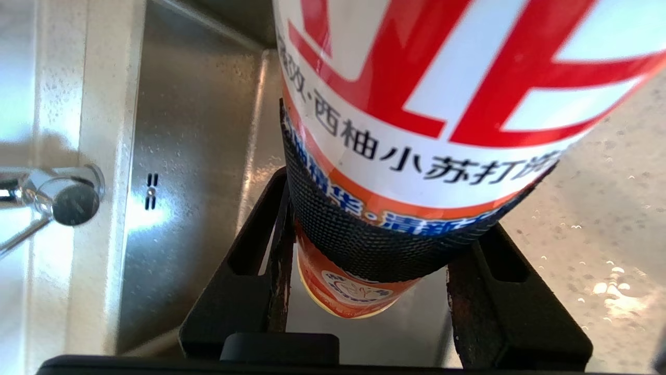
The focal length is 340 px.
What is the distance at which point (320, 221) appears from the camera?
0.08 m

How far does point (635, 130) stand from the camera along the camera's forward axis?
201 mm

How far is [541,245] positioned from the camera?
0.22 metres

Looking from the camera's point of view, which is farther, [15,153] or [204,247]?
[204,247]

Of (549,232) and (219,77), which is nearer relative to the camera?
(549,232)

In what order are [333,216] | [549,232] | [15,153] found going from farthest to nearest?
[15,153]
[549,232]
[333,216]

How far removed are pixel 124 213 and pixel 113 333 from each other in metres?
0.17

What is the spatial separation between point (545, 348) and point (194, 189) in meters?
0.54

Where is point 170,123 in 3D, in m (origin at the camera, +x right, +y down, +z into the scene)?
(-0.231, -0.094, 0.475)

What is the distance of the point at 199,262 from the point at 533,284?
577 millimetres

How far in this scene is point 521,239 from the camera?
227 millimetres

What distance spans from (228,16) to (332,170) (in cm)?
49.6

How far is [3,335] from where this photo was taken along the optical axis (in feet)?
1.48

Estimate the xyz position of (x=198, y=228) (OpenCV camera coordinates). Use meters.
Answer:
(-0.225, 0.063, 0.559)

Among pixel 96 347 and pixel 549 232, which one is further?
pixel 96 347

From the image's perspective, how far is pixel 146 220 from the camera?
1.563ft

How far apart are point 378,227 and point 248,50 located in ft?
1.87

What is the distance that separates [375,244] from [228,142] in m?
0.54

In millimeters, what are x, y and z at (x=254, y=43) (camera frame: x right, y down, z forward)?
(-133, -245, 564)

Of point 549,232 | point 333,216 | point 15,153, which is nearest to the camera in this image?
point 333,216

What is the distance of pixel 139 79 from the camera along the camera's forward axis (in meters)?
0.43

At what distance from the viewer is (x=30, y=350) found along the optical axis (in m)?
0.48

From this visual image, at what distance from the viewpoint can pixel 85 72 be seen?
0.45 metres
